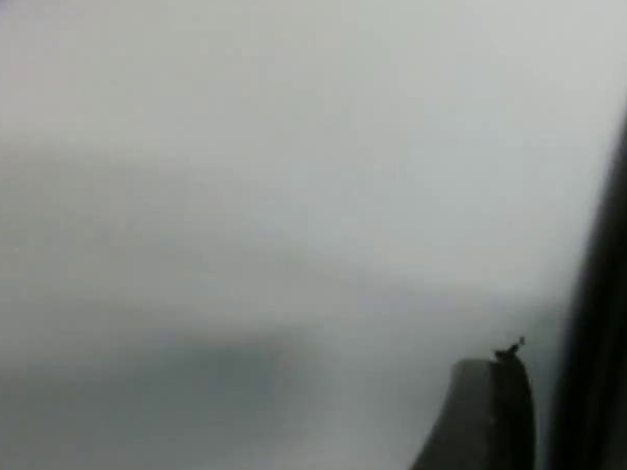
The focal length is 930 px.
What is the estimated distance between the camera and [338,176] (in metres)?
0.17

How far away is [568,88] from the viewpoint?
17.3 centimetres

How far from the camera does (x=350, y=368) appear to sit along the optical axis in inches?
7.01

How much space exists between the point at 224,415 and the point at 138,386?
1.6 centimetres

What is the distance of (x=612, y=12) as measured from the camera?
171 millimetres

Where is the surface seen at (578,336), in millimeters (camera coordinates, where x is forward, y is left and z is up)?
(184, -53, -21)

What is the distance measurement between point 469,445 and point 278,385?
8.8 cm

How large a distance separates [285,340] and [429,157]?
0.04 metres

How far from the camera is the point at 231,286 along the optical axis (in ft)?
0.56

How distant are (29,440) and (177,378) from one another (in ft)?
0.09

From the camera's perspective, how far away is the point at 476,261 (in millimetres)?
177

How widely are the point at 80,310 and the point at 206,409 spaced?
1.13 inches

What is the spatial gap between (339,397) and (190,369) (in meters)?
0.03

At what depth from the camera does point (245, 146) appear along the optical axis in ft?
0.55

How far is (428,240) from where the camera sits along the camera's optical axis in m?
0.17

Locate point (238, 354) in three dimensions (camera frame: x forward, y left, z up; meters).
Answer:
(0.174, 0.013, -0.022)

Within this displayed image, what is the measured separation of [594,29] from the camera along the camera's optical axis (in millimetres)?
171

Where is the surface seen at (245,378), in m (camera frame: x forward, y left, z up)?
(0.175, 0.012, -0.026)
